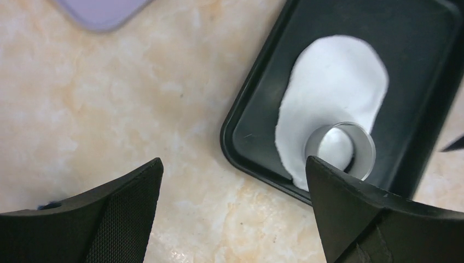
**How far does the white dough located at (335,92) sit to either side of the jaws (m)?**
0.123 m to the right

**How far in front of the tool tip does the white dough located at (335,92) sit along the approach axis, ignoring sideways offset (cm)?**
14.3 cm

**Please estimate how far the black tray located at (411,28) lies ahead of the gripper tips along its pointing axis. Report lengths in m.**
0.228 m

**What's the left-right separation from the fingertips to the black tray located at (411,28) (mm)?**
237 mm to the right

